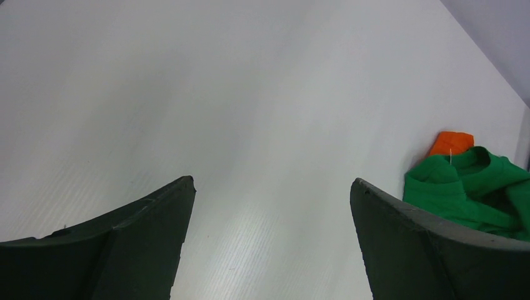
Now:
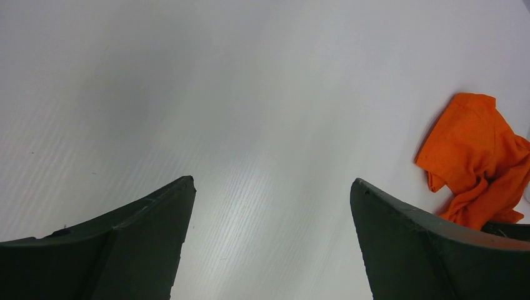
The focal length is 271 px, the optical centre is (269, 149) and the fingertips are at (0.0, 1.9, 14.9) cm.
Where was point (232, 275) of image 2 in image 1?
[239, 285]
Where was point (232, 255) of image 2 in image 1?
[239, 266]
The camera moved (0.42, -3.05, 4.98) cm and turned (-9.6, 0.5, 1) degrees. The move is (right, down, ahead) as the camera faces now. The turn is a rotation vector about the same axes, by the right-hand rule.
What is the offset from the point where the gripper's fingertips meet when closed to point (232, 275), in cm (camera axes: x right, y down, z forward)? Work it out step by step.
In image 1: (239, 285)
Lens distortion: small
With the camera's turn undone = (239, 285) rotated by (9.6, -0.5, -1) degrees = (240, 233)
Shift in y = 233 - 275 = -42 px
Pixels from centre = 233 - 149 = 84 px
Depth = (focal length * move down - pixels from centre * move ahead) / shift = (271 * (-3.05) - 84 * 4.98) / (-42) = (-826.55 - 418.32) / (-42) = -1244.87 / (-42) = 29.6 cm
Right of the camera = (x - centre x) * depth / focal length = (232 - 269) * 29.6 / 271 = -4.0 cm
Down from the camera = (y - centre y) * depth / focal length = (275 - 149) * 29.6 / 271 = 13.8 cm
From the fingertips = (right, down, depth) - fingertips = (-4.0, 13.8, 29.6) - (0.0, 1.9, 14.9) = (-4.0, 11.9, 14.7) cm
Would closing now pinch that exact spot? no
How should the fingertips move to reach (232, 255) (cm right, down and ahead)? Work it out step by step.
In image 1: (239, 266)
Lens distortion: small
With the camera's turn undone = (239, 266) rotated by (9.6, -0.5, -1) degrees = (240, 216)
Shift in y = 216 - 255 = -39 px
Pixels from centre = 216 - 149 = 67 px
Depth = (focal length * move down - pixels from centre * move ahead) / shift = (271 * (-3.05) - 67 * 4.98) / (-39) = (-826.55 - 333.66) / (-39) = -1160.21 / (-39) = 29.7 cm
Right of the camera = (x - centre x) * depth / focal length = (232 - 269) * 29.7 / 271 = -4.1 cm
Down from the camera = (y - centre y) * depth / focal length = (255 - 149) * 29.7 / 271 = 11.6 cm
From the fingertips = (right, down, depth) - fingertips = (-4.1, 11.6, 29.7) - (0.0, 1.9, 14.9) = (-4.1, 9.7, 14.8) cm
Would closing now pinch that exact spot? no
